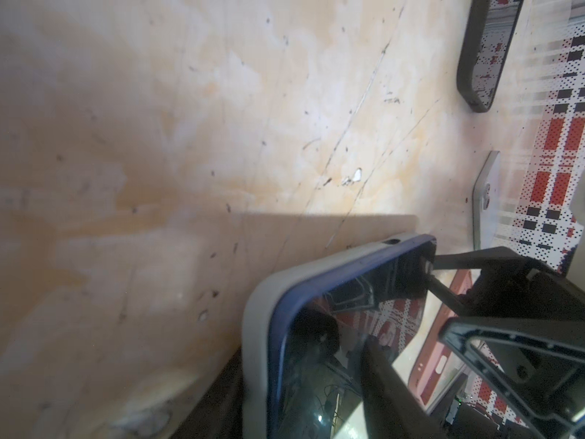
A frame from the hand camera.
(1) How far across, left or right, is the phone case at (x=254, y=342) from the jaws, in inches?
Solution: left 0.6
